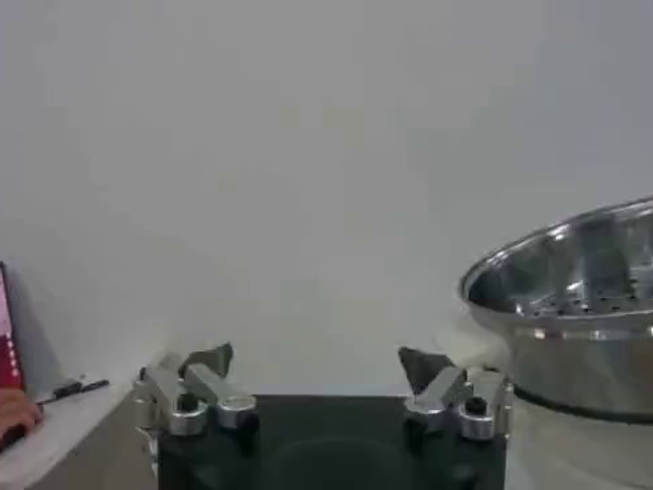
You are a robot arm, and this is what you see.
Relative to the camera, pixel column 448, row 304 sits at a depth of 70.3 cm.
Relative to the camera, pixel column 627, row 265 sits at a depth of 48.3 cm.
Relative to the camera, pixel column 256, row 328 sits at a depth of 73.1 cm.
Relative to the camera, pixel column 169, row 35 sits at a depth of 65.5 cm.
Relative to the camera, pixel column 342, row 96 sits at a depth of 65.2 cm.
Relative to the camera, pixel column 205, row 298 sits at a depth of 72.8 cm.
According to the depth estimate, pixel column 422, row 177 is 66.6 cm from the camera.
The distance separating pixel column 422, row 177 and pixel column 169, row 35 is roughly 44.2 cm.
